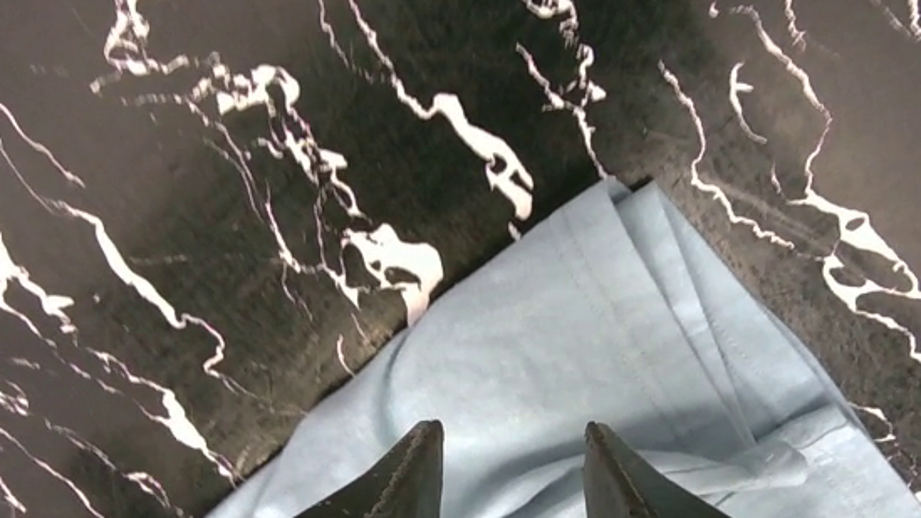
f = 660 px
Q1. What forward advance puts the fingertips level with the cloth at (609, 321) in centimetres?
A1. Roughly 8.6 cm ahead of the tips.

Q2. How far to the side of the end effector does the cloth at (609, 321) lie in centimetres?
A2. About 3.6 cm to the right, I think.

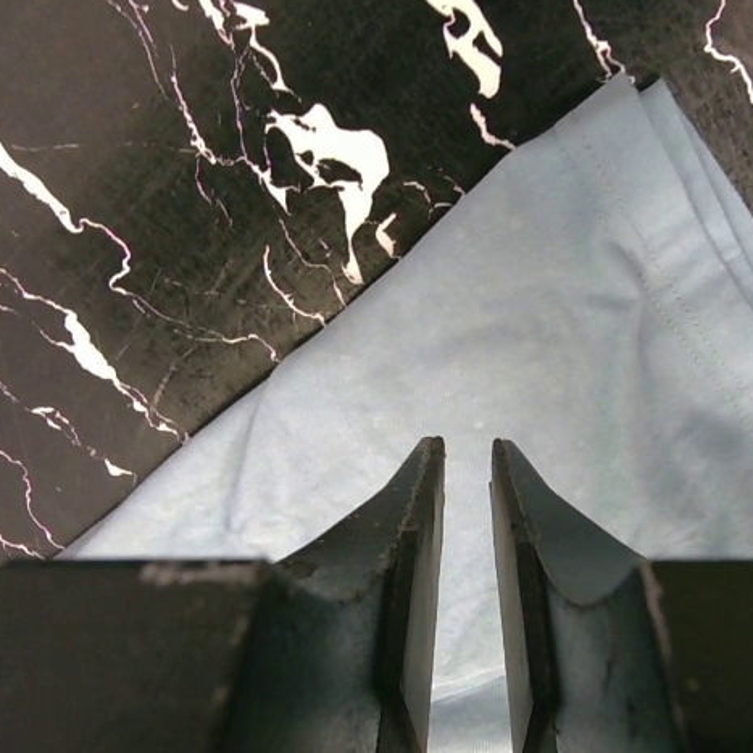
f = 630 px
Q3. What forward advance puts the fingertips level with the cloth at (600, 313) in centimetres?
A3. Roughly 6.8 cm ahead of the tips.

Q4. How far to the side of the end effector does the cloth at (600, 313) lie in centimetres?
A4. About 4.4 cm to the right, I think.

